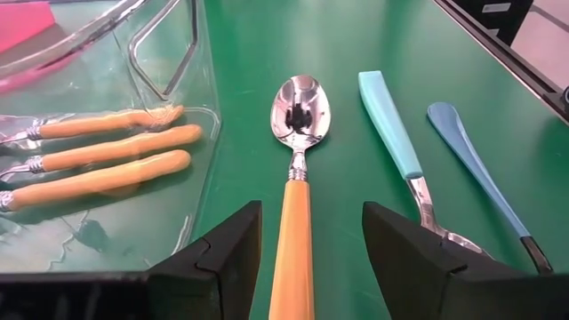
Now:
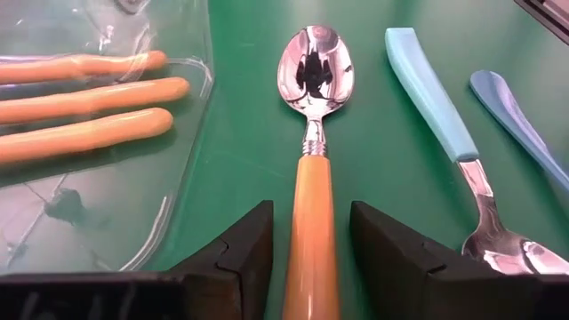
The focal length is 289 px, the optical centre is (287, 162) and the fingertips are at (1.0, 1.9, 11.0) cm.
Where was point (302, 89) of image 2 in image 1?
[289, 128]
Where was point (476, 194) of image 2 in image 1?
[421, 203]
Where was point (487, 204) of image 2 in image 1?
[427, 211]
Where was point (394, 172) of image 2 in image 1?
[361, 191]
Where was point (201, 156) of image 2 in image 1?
[212, 186]
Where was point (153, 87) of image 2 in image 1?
[175, 133]
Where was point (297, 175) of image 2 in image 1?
[284, 197]
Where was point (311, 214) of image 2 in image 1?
[292, 227]
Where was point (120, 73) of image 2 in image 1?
[150, 123]
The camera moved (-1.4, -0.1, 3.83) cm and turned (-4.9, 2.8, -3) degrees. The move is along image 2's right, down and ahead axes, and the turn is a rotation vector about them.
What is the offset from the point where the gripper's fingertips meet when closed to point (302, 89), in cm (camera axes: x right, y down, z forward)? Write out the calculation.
Match in image 1: (289, 128)
Lens distortion: small
With the camera's turn undone = (289, 128) rotated by (4.9, -2.8, 3) degrees = (277, 102)
Parallax in x = 277 - 302 = -25 px
Pixels from centre = 277 - 287 = -10 px
Depth = (focal length · move right - pixels from centre · move ahead) / parallax = (289 · (-1.4) - (-10) · 3.83) / (-25) = (-404.6 - (-38.3)) / (-25) = -366.3 / (-25) = 14.7 cm
Right of the camera = (x - centre x) · depth / focal length = (302 - 287) · 14.7 / 289 = 0.8 cm
Down from the camera = (y - centre y) · depth / focal length = (89 - 162) · 14.7 / 289 = -3.7 cm
Offset = (right, down, depth) - fingertips = (0.8, -3.7, 14.7) - (1.0, 1.9, 11.0) = (-0.2, -5.6, 3.7) cm
Between the fingers? no
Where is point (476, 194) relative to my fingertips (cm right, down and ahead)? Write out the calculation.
Match in image 1: (421, 203)
Lens distortion: small
With the camera's turn undone = (421, 203) rotated by (4.9, -2.8, 3) degrees = (401, 184)
Parallax in x = 401 - 476 = -75 px
Pixels from centre = 401 - 287 = 114 px
Depth = (focal length · move right - pixels from centre · move ahead) / parallax = (289 · (-1.4) - 114 · 3.83) / (-75) = (-404.6 - 436.62) / (-75) = -841.22 / (-75) = 11.2 cm
Right of the camera = (x - centre x) · depth / focal length = (476 - 287) · 11.2 / 289 = 7.3 cm
Down from the camera = (y - centre y) · depth / focal length = (194 - 162) · 11.2 / 289 = 1.2 cm
Offset = (right, down, depth) - fingertips = (7.3, 1.2, 11.2) - (1.0, 1.9, 11.0) = (6.3, -0.7, 0.2) cm
Between the fingers? no
